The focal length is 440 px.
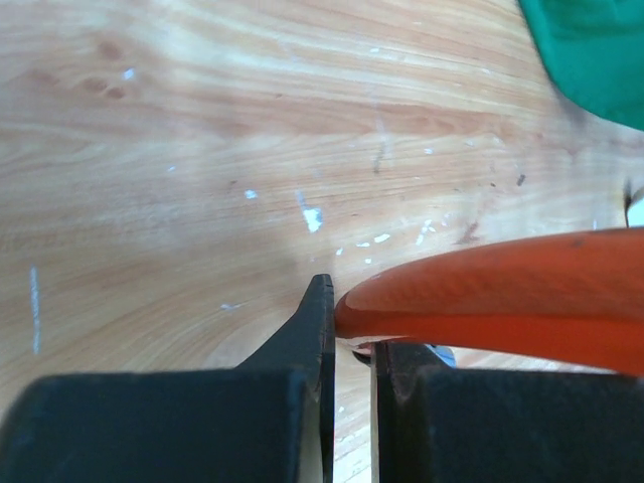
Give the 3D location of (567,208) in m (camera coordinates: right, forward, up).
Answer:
(0.199, 0.335, 0.027)

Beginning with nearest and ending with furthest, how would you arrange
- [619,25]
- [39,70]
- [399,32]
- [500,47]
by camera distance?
[39,70], [399,32], [500,47], [619,25]

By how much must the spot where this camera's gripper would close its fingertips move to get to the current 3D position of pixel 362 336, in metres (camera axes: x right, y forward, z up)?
(-0.004, -0.047, -0.002)

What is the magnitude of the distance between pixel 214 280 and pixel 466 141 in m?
0.163

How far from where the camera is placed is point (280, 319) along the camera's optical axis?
0.168m

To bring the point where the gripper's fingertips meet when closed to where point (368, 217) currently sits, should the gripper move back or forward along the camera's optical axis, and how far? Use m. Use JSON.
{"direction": "forward", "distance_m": 0.046}

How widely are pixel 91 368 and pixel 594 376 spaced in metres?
0.132

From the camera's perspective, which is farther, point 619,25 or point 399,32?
point 619,25

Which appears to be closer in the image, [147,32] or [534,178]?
[147,32]

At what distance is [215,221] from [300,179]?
0.125 ft

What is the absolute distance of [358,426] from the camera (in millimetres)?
199

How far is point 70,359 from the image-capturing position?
0.412 feet

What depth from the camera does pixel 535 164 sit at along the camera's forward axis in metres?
0.295

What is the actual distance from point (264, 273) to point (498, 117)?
0.184m

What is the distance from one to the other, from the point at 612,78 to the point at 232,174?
30.8cm

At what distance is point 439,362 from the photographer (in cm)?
8.3

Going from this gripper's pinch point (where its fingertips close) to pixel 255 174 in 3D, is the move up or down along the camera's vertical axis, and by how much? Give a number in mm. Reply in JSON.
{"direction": "up", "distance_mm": 44}

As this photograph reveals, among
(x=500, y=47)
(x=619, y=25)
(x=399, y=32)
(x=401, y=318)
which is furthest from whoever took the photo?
(x=619, y=25)

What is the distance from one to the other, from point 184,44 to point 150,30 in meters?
0.010

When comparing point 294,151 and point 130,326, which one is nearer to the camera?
point 130,326

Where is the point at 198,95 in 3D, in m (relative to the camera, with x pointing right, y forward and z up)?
(-0.039, 0.143, 0.047)

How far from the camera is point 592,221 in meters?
0.376

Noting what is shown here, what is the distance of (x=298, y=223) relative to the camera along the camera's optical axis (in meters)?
0.170

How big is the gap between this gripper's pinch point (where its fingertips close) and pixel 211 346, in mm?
53

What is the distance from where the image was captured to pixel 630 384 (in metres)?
0.033

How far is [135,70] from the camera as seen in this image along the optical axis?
13.1cm

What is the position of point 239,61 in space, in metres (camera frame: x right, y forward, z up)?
(-0.028, 0.151, 0.061)
